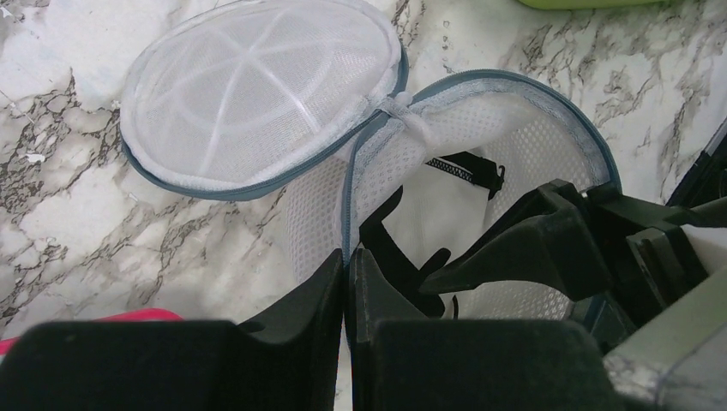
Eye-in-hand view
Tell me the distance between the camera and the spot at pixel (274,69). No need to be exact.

17 centimetres

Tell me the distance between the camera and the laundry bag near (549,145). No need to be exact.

19 centimetres

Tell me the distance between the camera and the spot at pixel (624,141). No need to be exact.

34 centimetres

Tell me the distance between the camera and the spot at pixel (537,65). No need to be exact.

32 centimetres

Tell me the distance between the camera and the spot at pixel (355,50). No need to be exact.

17 centimetres

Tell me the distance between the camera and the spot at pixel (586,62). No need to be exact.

33 centimetres

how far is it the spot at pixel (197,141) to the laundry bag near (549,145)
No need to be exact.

18 centimetres

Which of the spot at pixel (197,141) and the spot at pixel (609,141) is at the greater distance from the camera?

the spot at pixel (609,141)

